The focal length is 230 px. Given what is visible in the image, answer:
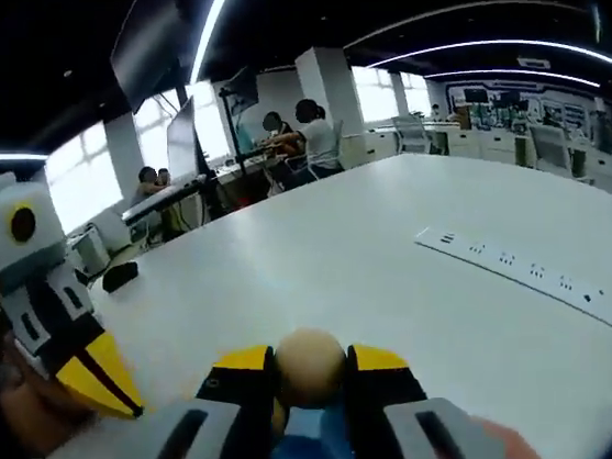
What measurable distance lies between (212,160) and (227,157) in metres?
0.30

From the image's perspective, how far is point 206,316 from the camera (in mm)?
228

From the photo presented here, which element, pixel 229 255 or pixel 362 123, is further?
pixel 362 123

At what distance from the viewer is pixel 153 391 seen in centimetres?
13.5

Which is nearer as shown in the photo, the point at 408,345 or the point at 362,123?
the point at 408,345

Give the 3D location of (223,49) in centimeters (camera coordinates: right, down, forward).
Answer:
(-133.3, -290.4, 271.7)

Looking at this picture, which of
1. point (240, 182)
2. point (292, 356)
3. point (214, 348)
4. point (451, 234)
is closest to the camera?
point (292, 356)

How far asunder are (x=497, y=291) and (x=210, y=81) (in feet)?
16.14

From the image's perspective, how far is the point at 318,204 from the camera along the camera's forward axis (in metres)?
0.49

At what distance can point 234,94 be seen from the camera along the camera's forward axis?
1.59 meters

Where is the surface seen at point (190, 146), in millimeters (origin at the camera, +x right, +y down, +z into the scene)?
(-324, -236, 566)

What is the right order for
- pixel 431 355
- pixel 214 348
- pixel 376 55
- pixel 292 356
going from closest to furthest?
pixel 292 356, pixel 431 355, pixel 214 348, pixel 376 55

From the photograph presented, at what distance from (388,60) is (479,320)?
6001mm

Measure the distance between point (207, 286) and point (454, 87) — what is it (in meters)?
7.56

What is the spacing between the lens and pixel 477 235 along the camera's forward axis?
0.24 metres

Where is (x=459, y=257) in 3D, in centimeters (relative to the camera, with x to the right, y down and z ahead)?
(17.1, 3.0, 21.6)

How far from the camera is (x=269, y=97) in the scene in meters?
4.07

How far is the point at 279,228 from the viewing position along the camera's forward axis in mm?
417

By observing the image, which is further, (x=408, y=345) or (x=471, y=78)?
(x=471, y=78)

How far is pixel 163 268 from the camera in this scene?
38.3cm

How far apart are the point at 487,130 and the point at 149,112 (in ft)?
16.54

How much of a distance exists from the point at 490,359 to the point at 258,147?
74.97 inches

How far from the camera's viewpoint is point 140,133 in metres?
3.17
